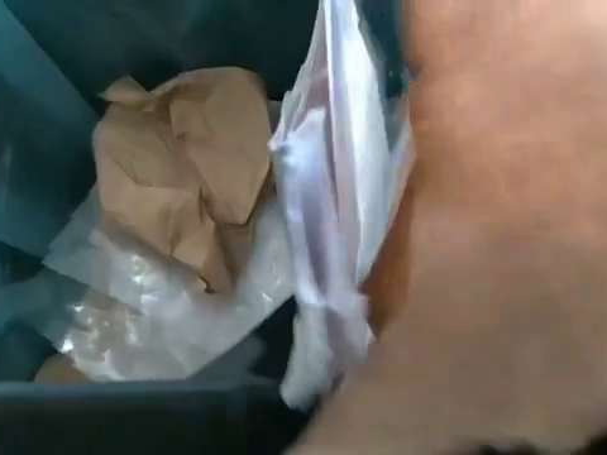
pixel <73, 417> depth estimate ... 3 centimetres
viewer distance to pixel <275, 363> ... 6 centimetres
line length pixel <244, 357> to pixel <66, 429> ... 3 centimetres
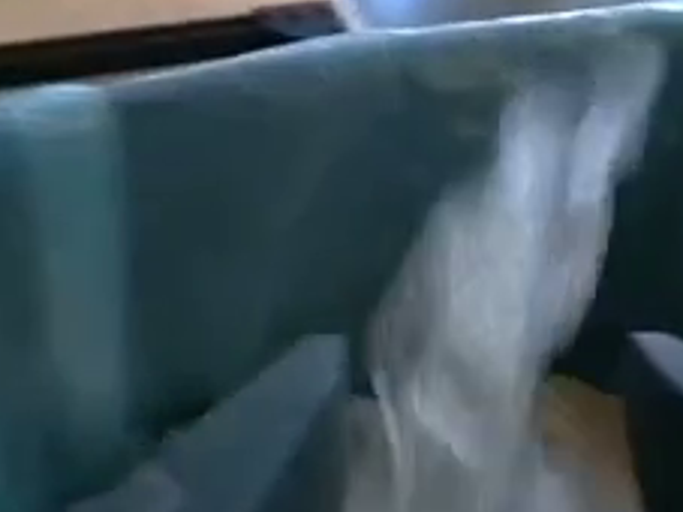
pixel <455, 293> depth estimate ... 22 centimetres
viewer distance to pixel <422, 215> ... 23 centimetres
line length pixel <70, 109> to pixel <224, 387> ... 8 centimetres
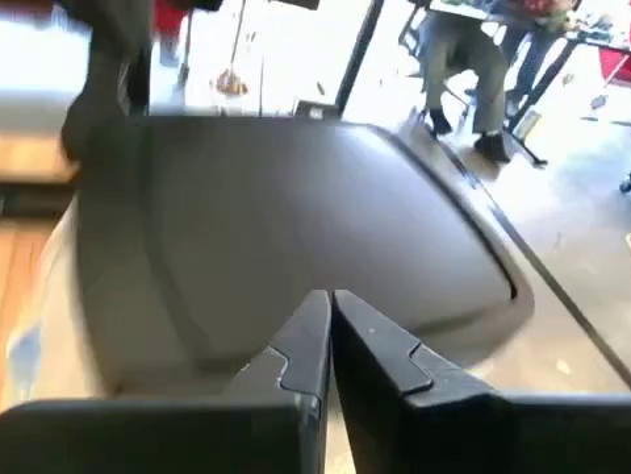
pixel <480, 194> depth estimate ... 236 centimetres
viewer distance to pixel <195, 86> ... 217 centimetres
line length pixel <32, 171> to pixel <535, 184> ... 269 centimetres
